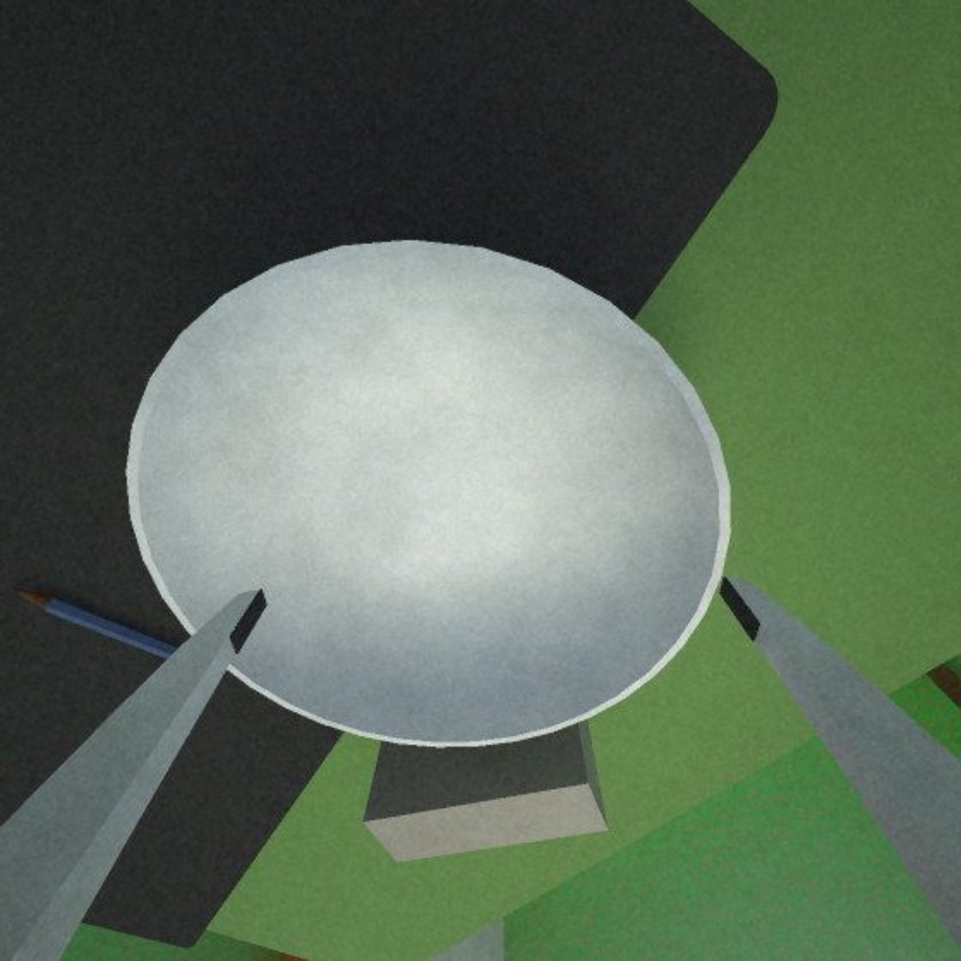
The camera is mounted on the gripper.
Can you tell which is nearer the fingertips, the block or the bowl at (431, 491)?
the bowl
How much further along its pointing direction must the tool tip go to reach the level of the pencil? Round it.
approx. 8 cm
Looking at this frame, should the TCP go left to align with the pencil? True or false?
true
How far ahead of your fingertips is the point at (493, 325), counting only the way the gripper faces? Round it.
approx. 6 cm
